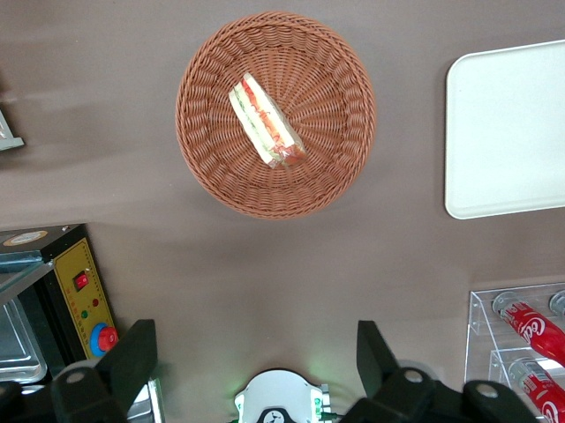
(1) Depth comparison between the spot at (206, 296) and the sandwich: which is farther?
Solution: the spot at (206, 296)
(2) how far away is the basket at pixel (331, 159) from the camera in this shot
(in millimeters)
Solution: 557 mm
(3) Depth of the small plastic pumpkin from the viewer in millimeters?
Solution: no small plastic pumpkin in this image
(4) Point to a yellow panel, then give the depth in millimeters.
Solution: (80, 292), 582 mm
(5) What depth does the camera see the spot at (256, 278) at in millimeters?
Solution: 646 mm
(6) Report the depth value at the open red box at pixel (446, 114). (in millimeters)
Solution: no open red box in view
